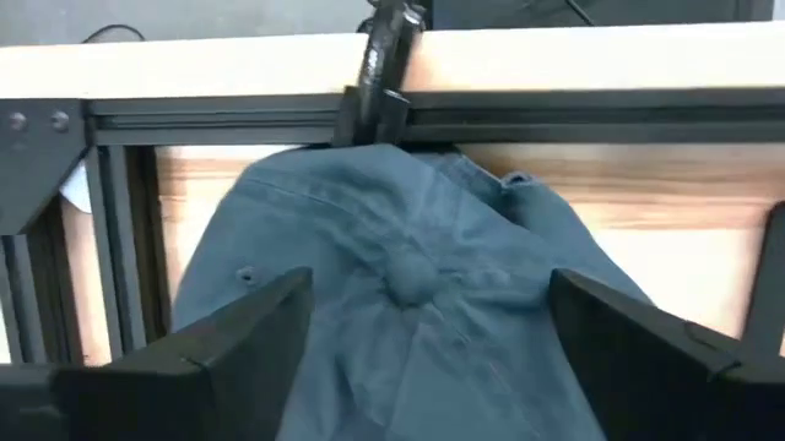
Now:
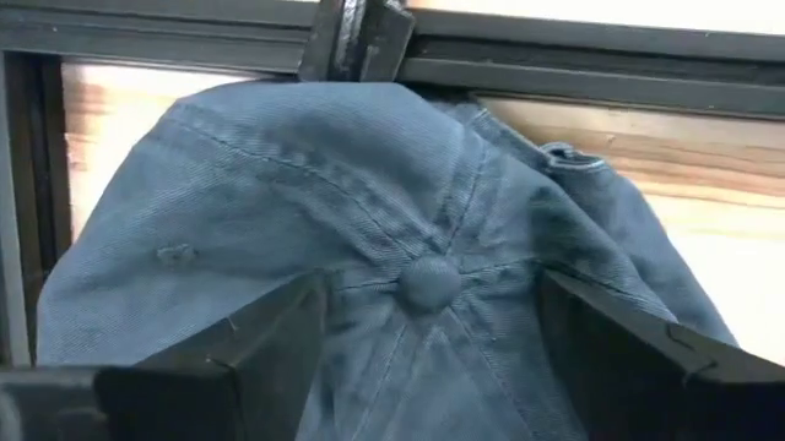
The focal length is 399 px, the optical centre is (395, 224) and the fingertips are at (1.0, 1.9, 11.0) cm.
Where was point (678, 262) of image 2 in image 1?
[599, 255]
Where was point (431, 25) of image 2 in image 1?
[421, 102]
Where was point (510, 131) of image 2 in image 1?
[483, 172]
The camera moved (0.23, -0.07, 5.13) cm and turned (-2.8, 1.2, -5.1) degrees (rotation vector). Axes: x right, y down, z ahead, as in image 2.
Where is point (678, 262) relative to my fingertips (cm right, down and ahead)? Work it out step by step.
Match in image 1: (599, 255)
Lens distortion: small
Corrected for the turn = (599, 255) rotated by (2.8, -1.2, 5.1) degrees = (585, 253)
Disparity in x = 585 - 678 = -93 px
Pixels from centre = 585 - 395 = 190 px
Depth = (focal length × move right - pixels from centre × move ahead) / disparity = (399 × 0.23 - 190 × 5.13) / (-93) = (91.77 - 974.7) / (-93) = -882.93 / (-93) = 9.5 cm
Right of the camera ≈ 6.9 cm
Down from the camera ≈ 0.9 cm
From the fingertips = (right, down, depth) - fingertips = (6.9, 0.9, 9.5) - (1.0, 1.9, 11.0) = (5.9, -1.0, -1.5) cm
Would the fingertips close on that exact spot? no
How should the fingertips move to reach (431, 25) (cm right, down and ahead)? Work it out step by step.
Match in image 1: (421, 102)
Lens distortion: small
Corrected for the turn = (421, 102) rotated by (2.8, -1.2, 5.1) degrees = (425, 83)
Disparity in y = 83 - 25 = 58 px
Pixels from centre = 83 - 224 = -141 px
Depth = (focal length × move down - pixels from centre × move ahead) / disparity = (399 × (-0.07) - (-141) × 5.13) / 58 = (-27.93 - (-723.33)) / 58 = 695.4 / 58 = 12.0 cm
Right of the camera = (x - centre x) × depth / focal length = (431 - 395) × 12.0 / 399 = 1.1 cm
Down from the camera = (y - centre y) × depth / focal length = (25 - 224) × 12.0 / 399 = -6.0 cm
From the fingertips = (right, down, depth) - fingertips = (1.1, -6.0, 12.0) - (1.0, 1.9, 11.0) = (0.1, -7.9, 1.0) cm
Would the fingertips close on that exact spot? no
